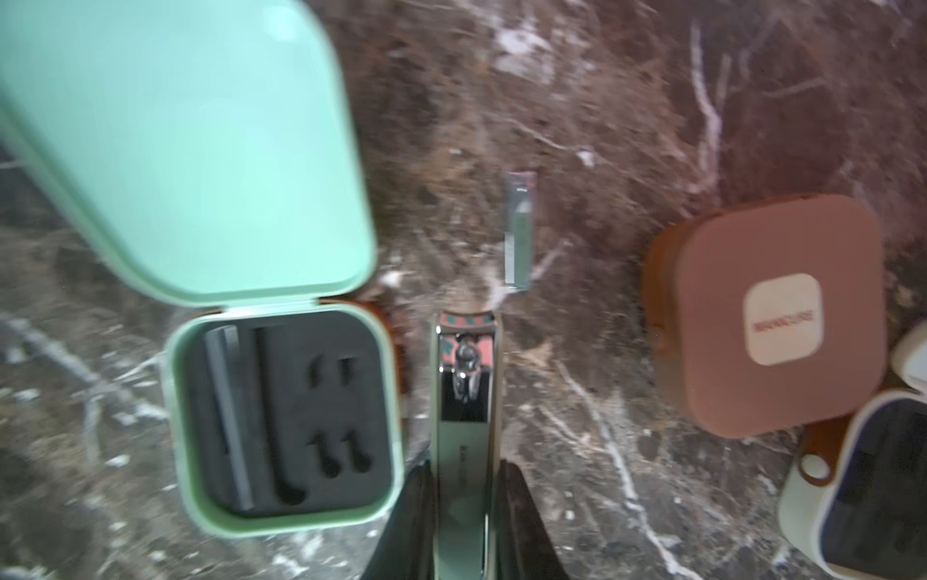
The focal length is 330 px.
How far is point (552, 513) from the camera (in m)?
0.194
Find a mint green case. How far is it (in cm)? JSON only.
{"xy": [175, 115], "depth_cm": 12.0}
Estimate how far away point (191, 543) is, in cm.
18.4
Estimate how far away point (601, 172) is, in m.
0.176
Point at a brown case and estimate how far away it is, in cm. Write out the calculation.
Pixel: (764, 305)
Endpoints: (752, 203), (785, 427)
Apparent size = sqrt((785 - 752)^2 + (427 - 203)^2) = 226 px
Actual size: about 10.8 cm
Depth = focal length * actual size / apparent size = 330 * 10.8 / 226 = 15.8 cm
